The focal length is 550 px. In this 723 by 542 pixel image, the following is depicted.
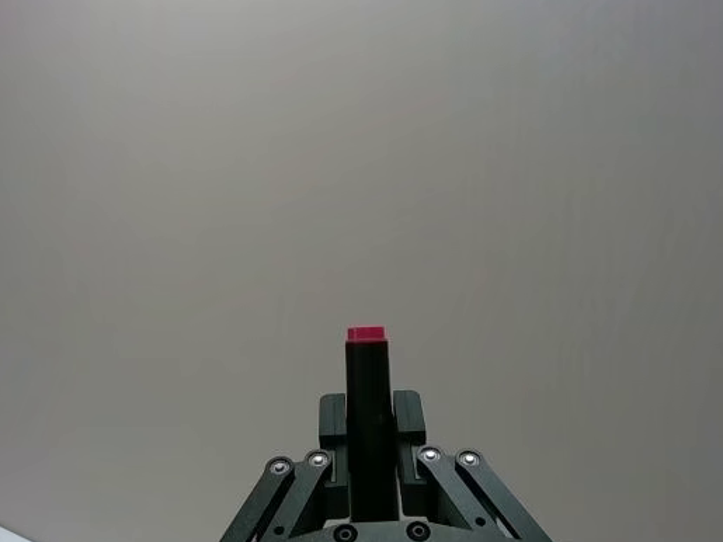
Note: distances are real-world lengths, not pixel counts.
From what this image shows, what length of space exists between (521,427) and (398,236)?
0.494 feet

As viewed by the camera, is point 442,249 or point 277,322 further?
point 277,322

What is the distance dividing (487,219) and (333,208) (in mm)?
118

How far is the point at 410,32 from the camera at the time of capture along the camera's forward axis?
1.267ft

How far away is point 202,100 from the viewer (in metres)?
0.476

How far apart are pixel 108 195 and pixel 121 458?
0.827 ft

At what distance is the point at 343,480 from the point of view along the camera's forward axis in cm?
13.5

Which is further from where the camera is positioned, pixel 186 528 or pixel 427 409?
pixel 186 528

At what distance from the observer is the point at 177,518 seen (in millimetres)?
496

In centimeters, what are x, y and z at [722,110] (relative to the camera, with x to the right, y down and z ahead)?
(20.0, -8.9, 30.2)

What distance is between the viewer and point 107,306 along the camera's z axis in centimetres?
53.5

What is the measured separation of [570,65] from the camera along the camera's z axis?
33.8 centimetres

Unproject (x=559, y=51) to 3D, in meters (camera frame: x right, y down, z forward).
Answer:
(0.124, -0.138, 0.341)

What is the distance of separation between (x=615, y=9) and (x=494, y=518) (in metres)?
0.317

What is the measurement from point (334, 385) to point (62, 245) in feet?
1.124

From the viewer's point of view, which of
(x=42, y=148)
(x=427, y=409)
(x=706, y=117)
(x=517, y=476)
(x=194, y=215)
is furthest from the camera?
(x=42, y=148)

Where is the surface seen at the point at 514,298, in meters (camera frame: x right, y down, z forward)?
(0.099, 0.017, 0.358)

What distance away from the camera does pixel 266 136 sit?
1.461ft

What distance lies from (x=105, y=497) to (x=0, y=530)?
159 mm

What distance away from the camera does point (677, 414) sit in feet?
1.042

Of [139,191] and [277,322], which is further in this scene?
[139,191]

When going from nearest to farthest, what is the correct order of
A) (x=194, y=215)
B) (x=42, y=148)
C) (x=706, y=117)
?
(x=706, y=117) < (x=194, y=215) < (x=42, y=148)

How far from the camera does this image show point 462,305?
1.228ft
